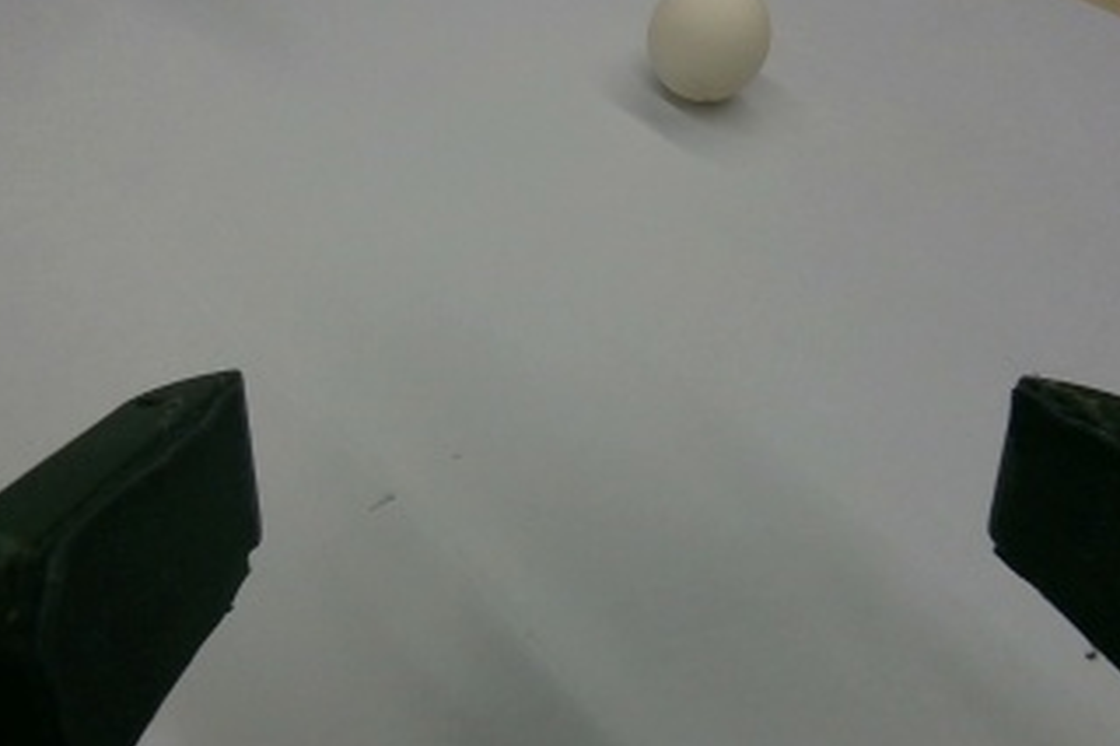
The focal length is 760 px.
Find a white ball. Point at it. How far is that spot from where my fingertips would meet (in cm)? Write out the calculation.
Where the fingertips would meet: at (618, 397), depth ≈ 11.2 cm
White ball: at (712, 22), depth ≈ 23.7 cm
Ahead = object depth - fingertip depth = 23.7 - 11.2 = 12.5 cm
Right of the fingertips ≈ 3.9 cm
Down from the fingertips ≈ -10.9 cm
Total distance = sqrt(ahead^2 + right^2 + down^2) = sqrt(12.5^2 + 3.9^2 + (-10.9)^2) = 17.0 cm
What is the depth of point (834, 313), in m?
0.215
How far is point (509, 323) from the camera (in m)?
0.198
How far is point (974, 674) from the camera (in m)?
0.161
